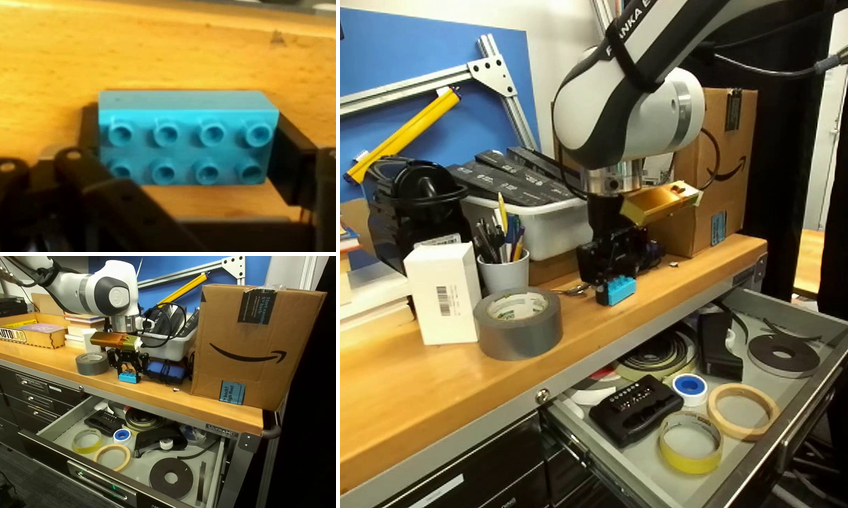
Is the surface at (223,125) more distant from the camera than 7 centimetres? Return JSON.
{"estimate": true}
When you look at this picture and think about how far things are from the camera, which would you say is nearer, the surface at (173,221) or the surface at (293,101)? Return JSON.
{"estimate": "surface at (173,221)"}
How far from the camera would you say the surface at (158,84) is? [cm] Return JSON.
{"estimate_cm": 16.2}
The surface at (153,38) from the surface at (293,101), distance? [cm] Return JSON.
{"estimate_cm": 6.6}
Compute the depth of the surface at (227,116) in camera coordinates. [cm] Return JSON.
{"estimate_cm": 15.1}
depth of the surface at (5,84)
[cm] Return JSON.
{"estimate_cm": 15.2}
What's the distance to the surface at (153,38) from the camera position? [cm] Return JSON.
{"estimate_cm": 15.2}
